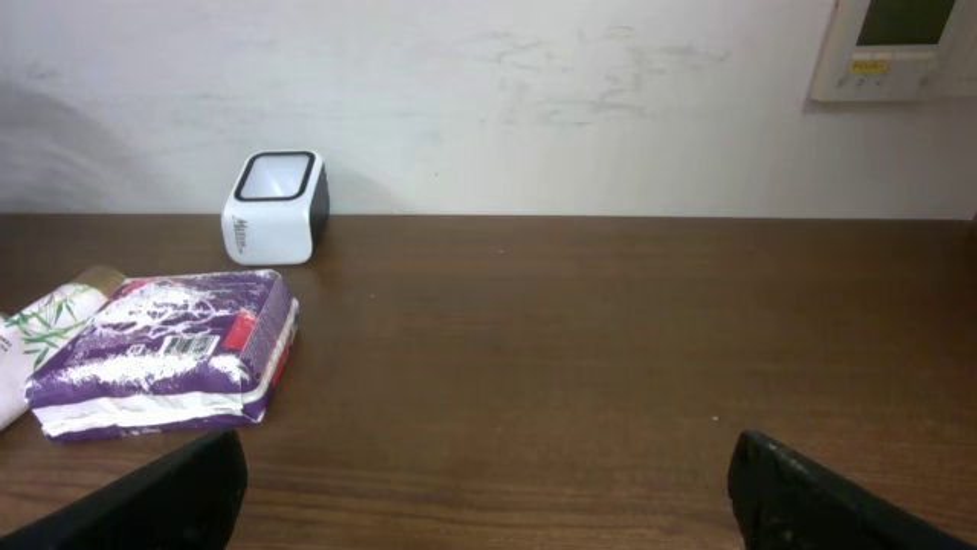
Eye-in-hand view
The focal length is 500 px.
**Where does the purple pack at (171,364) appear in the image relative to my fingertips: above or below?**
Above

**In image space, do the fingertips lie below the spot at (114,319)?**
Yes

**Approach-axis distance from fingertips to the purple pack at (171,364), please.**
Around 17.6 cm

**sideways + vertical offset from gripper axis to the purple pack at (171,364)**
19.1 cm to the left, 10.3 cm down

